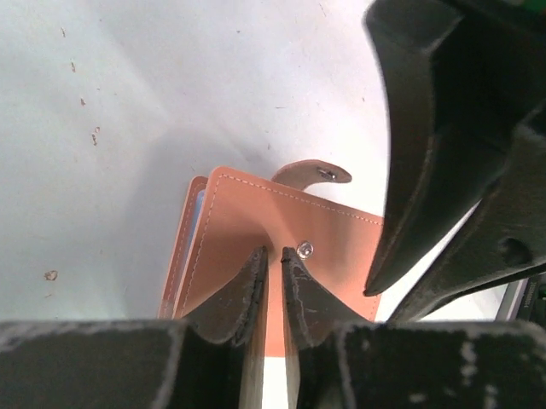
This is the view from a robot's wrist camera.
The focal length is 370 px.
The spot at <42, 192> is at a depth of 14.0 cm.
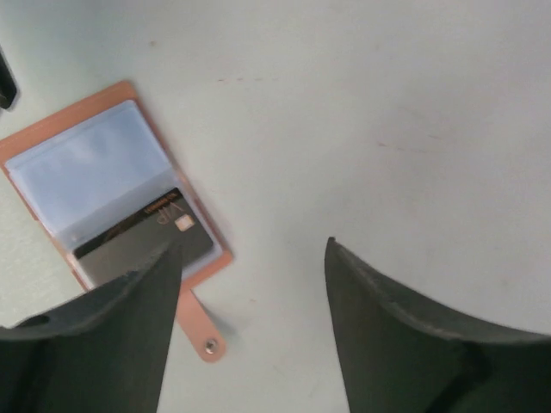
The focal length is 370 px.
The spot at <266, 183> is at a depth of 30.6 cm.
